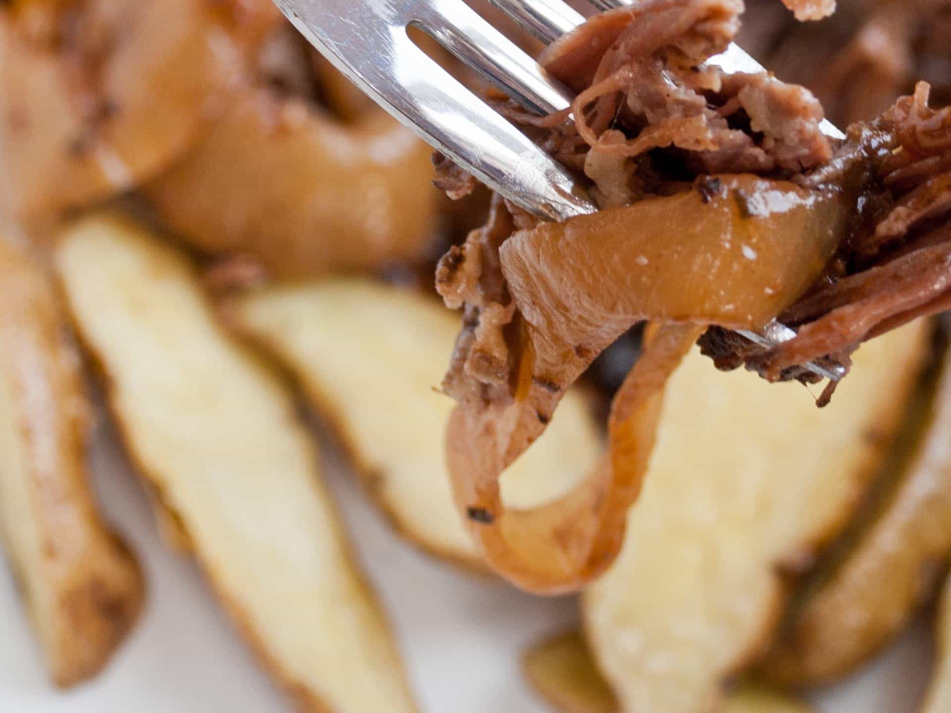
- Which is closer: the pot roast meat @ (x=749, y=238), the potato wedge @ (x=244, y=499)?
- The pot roast meat.
- Depth of the caramelized onion slice @ (x=580, y=318) from the viewer? A rough figure will do. Write numbers in words.
- Eight inches.
- Looking at this photo, what's the depth of the fork tine @ (x=461, y=125)? A rough figure will do. Write numbers in words.
- Eight inches.
